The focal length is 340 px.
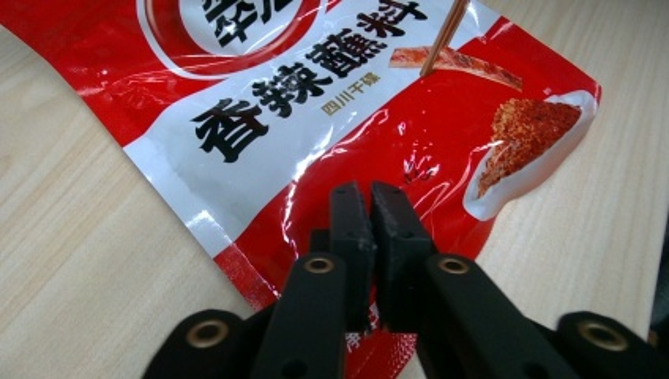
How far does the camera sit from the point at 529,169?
128 mm

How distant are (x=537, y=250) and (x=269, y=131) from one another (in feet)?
0.363

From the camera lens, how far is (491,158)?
121mm

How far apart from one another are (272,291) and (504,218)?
0.092 m

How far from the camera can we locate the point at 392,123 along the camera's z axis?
12.4 cm

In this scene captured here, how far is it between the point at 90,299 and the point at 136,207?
0.034 m

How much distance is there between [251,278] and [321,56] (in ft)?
0.309

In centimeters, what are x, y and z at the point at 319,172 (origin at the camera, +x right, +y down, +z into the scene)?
(-0.5, -0.6, 11.9)

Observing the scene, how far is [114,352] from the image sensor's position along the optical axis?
4.35 inches

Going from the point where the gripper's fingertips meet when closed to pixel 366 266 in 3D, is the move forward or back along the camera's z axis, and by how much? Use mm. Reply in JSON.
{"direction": "back", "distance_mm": 38}

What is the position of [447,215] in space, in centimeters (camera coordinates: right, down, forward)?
(3.8, 0.9, 11.5)

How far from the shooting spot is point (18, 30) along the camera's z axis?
0.151m

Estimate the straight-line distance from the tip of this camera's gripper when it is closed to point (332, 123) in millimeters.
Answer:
35

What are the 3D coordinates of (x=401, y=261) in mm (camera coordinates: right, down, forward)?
(14, 15, 74)

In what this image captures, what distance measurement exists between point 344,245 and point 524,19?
168 millimetres

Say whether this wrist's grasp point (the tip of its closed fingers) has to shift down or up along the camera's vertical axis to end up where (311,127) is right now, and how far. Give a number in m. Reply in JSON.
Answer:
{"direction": "up", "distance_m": 0.030}

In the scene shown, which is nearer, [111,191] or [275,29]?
[111,191]

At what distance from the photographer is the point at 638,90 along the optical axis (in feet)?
0.522

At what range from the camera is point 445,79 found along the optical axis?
0.134 meters

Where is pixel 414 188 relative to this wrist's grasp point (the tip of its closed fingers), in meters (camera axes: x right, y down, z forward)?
(0.017, -0.008, 0.002)

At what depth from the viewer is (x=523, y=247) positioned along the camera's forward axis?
130mm

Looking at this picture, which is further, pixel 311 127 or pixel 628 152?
pixel 628 152

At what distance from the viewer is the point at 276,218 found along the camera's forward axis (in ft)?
0.381

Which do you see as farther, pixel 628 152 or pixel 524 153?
pixel 628 152

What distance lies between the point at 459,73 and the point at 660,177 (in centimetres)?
9.7
